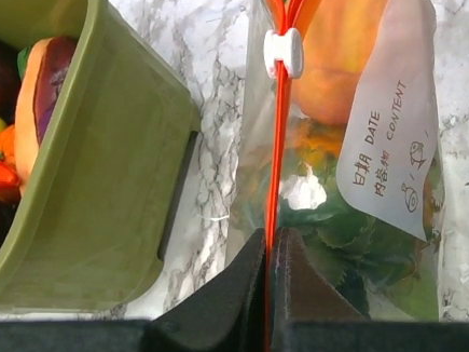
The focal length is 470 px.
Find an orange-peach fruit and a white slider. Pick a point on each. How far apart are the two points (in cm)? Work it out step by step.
Orange-peach fruit: at (352, 24), depth: about 16.4 cm
White slider: at (283, 52), depth: about 13.6 cm
Difference in the image plane: about 2.9 cm
Depth difference = 16.4 - 13.6 = 2.8 cm
Straight-line distance = sqrt(difference in the image plane^2 + depth difference^2) = sqrt(2.9^2 + 2.8^2) = 4.0 cm
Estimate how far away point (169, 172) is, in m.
0.418
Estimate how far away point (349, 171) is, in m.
0.156
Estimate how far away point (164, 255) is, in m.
0.434
